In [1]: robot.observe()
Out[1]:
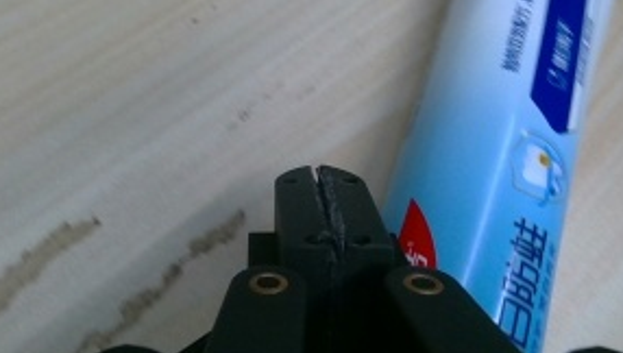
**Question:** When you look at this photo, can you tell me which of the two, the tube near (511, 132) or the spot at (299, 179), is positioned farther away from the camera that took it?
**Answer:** tube near (511, 132)

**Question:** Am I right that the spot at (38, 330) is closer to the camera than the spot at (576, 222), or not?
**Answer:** yes

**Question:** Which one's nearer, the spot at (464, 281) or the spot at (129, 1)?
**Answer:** spot at (464, 281)

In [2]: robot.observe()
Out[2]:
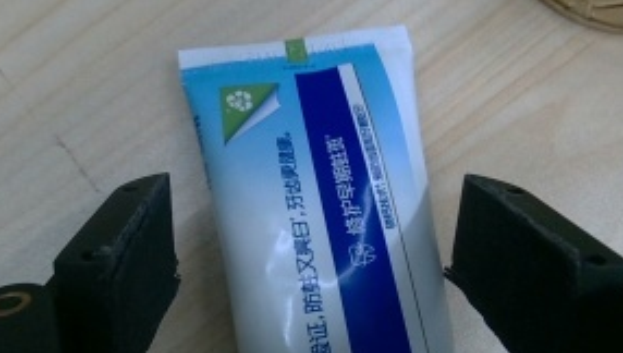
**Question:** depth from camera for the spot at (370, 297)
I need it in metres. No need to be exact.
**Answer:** 0.09

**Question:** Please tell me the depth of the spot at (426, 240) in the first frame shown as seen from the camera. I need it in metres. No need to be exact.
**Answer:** 0.10

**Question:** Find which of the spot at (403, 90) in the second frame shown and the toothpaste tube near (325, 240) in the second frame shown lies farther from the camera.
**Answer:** spot at (403, 90) in the second frame shown

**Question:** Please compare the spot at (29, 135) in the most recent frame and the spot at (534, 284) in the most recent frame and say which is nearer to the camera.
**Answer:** spot at (534, 284) in the most recent frame

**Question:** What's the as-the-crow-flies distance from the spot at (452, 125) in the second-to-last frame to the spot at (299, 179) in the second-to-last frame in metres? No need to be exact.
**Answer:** 0.05

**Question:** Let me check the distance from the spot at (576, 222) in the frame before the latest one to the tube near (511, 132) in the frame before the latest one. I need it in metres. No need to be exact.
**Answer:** 0.04

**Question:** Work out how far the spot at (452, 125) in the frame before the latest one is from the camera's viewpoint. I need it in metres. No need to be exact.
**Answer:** 0.13

